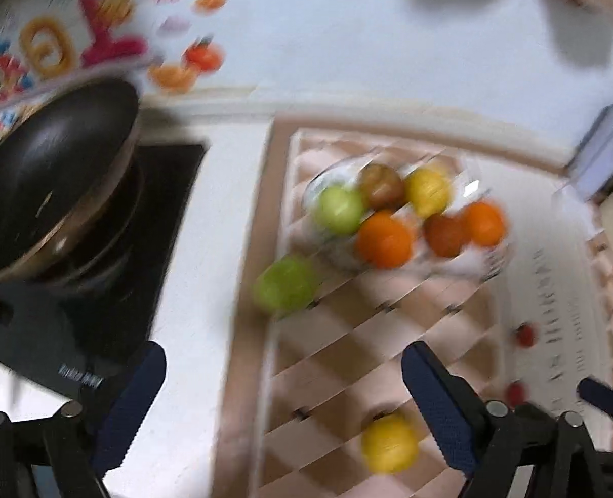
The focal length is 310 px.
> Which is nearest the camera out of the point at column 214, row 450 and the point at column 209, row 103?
The point at column 214, row 450
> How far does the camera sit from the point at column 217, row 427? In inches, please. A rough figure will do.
10 inches
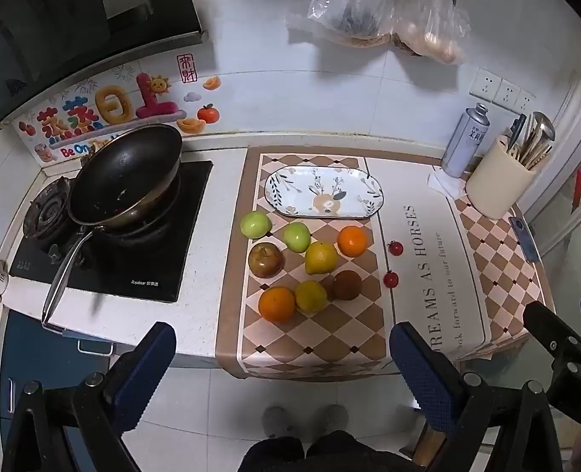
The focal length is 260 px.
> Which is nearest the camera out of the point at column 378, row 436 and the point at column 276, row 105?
The point at column 276, row 105
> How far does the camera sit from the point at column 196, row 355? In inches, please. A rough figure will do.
17 inches
